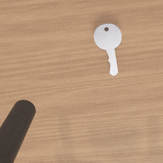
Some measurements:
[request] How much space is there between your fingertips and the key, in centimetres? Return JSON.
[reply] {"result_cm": 7.4}
